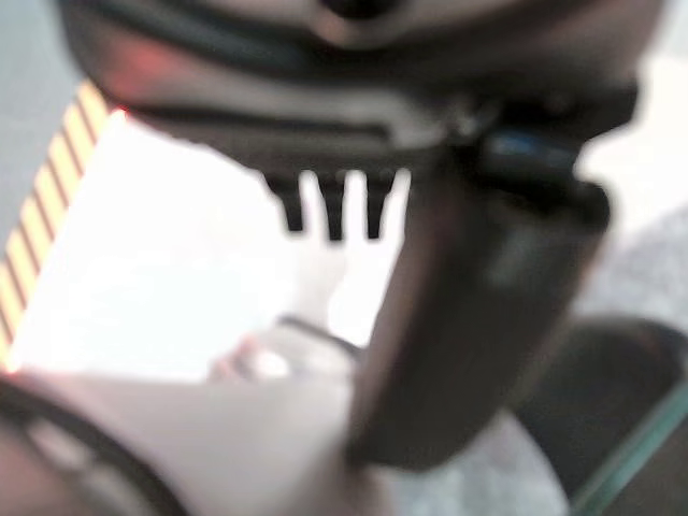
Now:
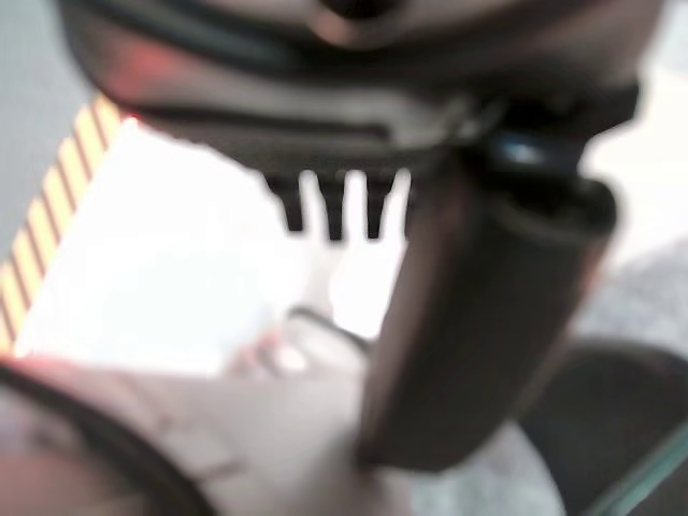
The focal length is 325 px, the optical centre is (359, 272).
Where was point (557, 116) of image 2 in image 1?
on the gripper
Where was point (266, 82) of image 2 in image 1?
on the gripper
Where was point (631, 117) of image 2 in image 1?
on the gripper
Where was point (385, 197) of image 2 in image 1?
on the gripper
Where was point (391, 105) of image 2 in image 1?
on the gripper
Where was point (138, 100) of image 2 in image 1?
on the gripper
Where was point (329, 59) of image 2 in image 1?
on the gripper
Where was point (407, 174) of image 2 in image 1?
on the gripper
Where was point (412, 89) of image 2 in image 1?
on the gripper
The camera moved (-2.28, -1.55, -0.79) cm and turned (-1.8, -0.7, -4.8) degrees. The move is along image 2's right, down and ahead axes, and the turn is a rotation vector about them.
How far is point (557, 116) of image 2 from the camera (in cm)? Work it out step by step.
Same point in image 1: it moves with the camera, so can't triangulate
Depth ≈ 4.8 cm
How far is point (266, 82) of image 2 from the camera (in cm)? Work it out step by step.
Same point in image 1: it moves with the camera, so can't triangulate
Depth ≈ 4.5 cm
